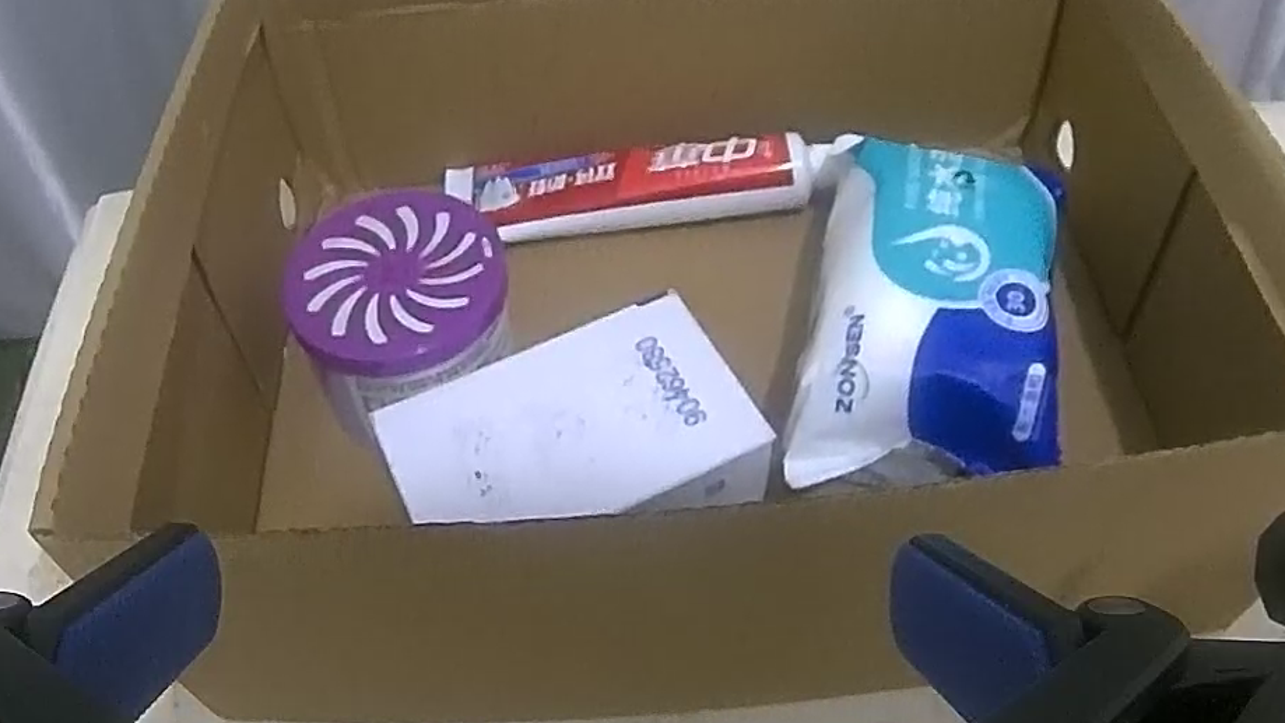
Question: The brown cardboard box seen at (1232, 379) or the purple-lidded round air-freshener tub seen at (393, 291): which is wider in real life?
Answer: the brown cardboard box

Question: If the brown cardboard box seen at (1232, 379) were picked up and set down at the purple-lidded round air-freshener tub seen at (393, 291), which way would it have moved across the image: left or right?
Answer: left

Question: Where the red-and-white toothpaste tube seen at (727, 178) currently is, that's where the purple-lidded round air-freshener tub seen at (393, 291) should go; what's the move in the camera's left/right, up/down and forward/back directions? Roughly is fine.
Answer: 4 inches to the right, then 2 inches up, then 3 inches forward

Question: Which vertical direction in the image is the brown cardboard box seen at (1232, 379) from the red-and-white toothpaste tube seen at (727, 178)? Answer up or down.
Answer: down

